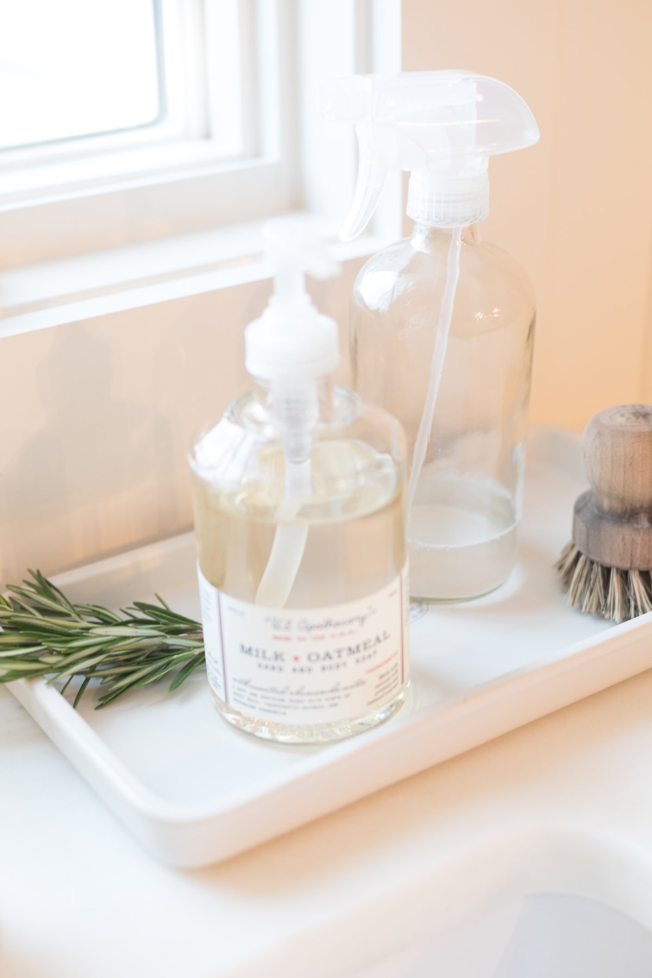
Has pixel (67, 682) got more than 1100 mm of space between it and the camera? Answer yes or no.
=> No
Has the white pump dispenser at pixel (302, 528) got more than 400 mm of space between it and the camera? Answer yes or no.
=> Yes
Has pixel (491, 774) got more than 260 mm of space between it and the camera? Answer yes or no.
=> Yes
